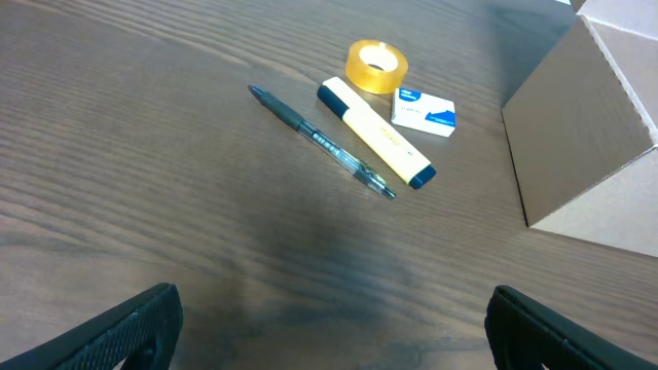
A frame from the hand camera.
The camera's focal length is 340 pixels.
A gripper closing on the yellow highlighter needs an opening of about one inch.
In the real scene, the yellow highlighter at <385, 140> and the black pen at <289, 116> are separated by three inches, point to point.
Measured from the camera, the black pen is ten inches away.
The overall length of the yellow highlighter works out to five inches.
